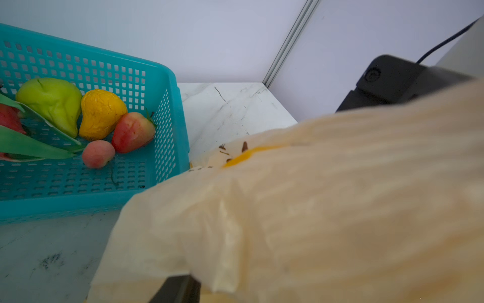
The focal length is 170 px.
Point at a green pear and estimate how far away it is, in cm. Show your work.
Location: (51, 96)
Edge pixels: (44, 117), (68, 81)
Size in pixels = √((68 − 44)² + (117 − 81)²) = 43 px
Actual size ≈ 6.2 cm
Distance = focal length × actual size ÷ size in pixels = 170 × 6.2 ÷ 43 = 24.5 cm
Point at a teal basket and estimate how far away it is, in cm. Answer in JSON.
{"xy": [46, 188], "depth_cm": 23.1}
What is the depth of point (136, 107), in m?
0.358
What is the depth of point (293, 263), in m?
0.063
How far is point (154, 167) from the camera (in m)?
0.307
